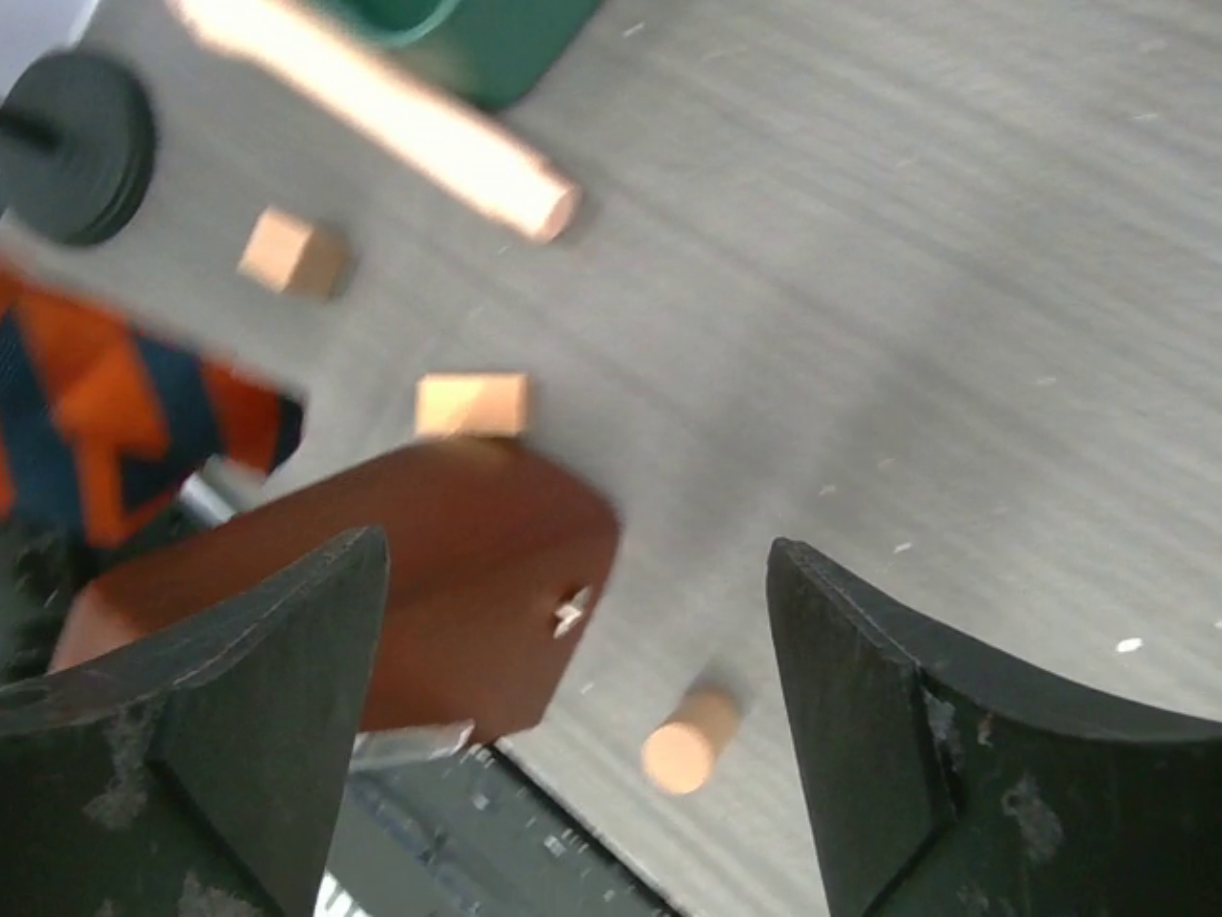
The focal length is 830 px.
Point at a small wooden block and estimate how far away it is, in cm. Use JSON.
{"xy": [298, 256], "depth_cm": 37.2}
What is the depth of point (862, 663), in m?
0.099
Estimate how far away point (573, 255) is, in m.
0.358
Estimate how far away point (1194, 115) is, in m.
0.281
